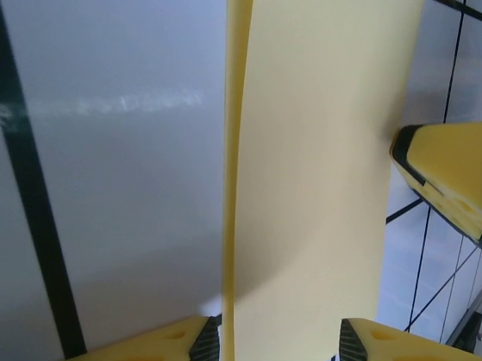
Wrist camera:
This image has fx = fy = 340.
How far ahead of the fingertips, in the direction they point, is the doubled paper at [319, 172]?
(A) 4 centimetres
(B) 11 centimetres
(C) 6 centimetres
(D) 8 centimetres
A
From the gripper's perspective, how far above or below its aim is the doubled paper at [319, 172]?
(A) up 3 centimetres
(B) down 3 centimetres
A
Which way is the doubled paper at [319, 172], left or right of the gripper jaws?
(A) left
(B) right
B
